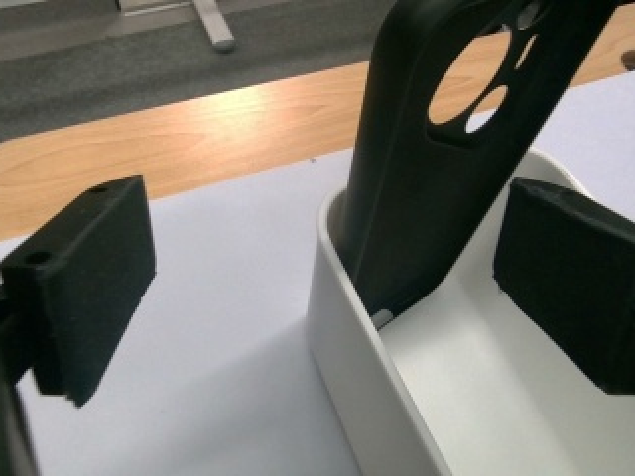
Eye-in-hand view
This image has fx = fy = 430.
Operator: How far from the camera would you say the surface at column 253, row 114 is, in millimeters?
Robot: roughly 319 mm
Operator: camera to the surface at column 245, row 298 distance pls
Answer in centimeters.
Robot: roughly 21.9 cm
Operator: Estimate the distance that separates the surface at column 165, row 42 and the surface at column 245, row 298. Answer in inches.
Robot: roughly 54.5 in
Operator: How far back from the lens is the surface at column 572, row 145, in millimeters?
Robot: roughly 307 mm
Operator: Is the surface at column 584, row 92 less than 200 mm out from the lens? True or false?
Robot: false
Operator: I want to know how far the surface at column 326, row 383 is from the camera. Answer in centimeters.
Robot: roughly 19.1 cm
